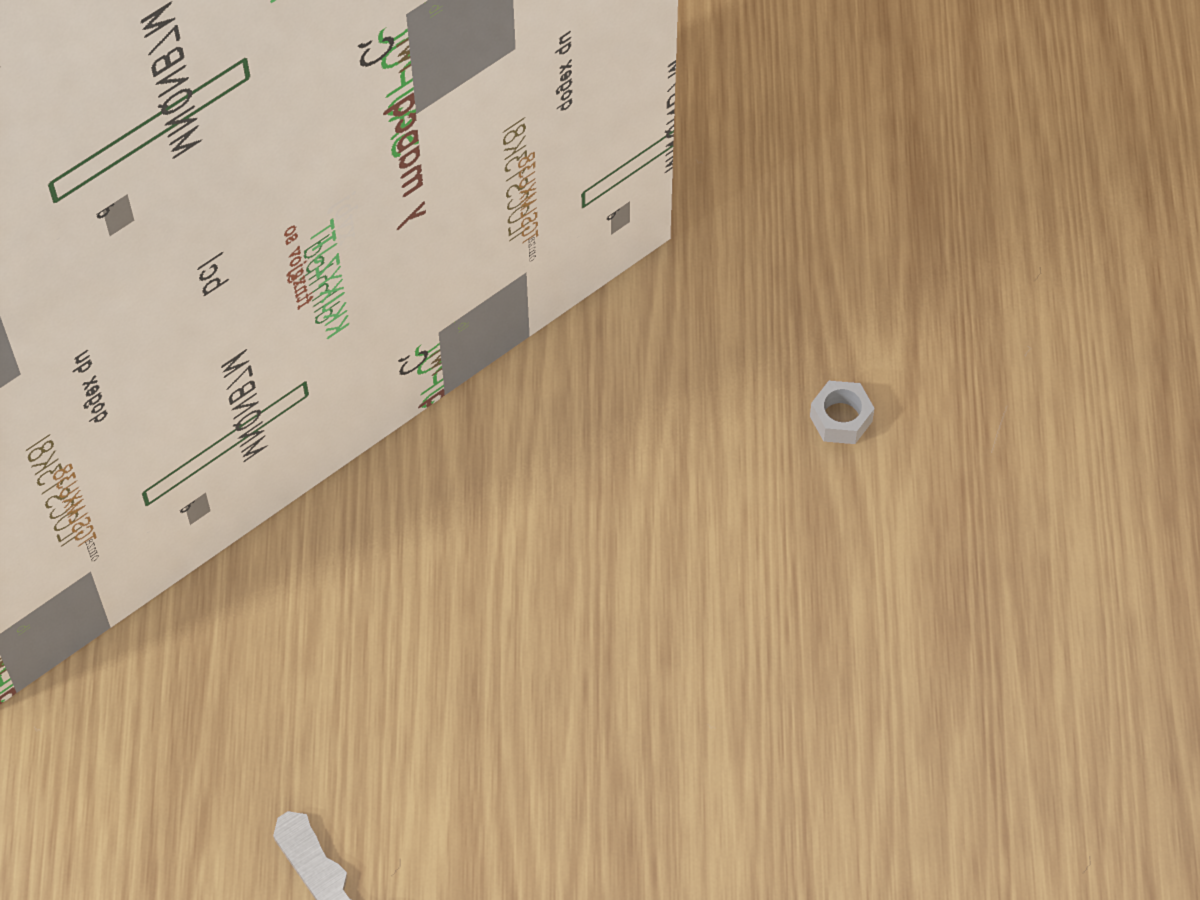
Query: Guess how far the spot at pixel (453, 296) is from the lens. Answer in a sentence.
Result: In camera coordinates, the spot at pixel (453, 296) has a depth of 0.676 m.
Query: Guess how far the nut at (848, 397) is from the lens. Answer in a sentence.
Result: Judging by eye, the nut at (848, 397) is 0.707 m from the camera.
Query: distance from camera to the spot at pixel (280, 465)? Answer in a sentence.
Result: The distance between the camera and the spot at pixel (280, 465) comes out to 0.680 m.
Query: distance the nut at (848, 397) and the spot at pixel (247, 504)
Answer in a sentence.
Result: Going straight from the nut at (848, 397) to the spot at pixel (247, 504) covers 0.143 m.
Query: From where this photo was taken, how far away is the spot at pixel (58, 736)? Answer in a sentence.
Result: Relative to the camera, the spot at pixel (58, 736) sits at a depth of 0.671 m.
